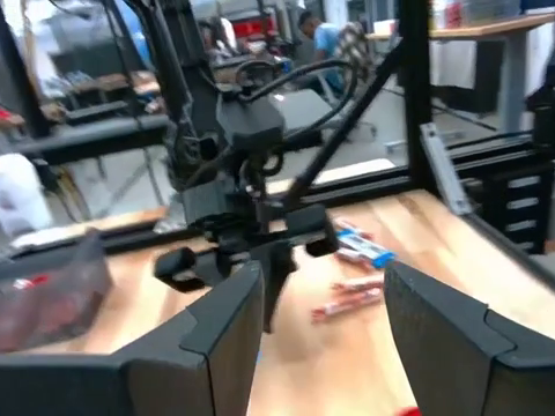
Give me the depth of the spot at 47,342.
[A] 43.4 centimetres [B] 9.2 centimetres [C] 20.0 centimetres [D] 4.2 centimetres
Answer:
[A]
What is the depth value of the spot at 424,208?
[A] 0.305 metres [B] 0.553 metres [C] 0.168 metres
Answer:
[B]
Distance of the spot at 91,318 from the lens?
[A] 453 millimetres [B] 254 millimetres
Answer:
[A]
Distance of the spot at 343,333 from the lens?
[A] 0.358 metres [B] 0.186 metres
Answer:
[A]
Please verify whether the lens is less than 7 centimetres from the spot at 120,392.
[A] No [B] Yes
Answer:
[B]
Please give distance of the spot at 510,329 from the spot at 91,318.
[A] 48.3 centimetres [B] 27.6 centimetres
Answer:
[A]
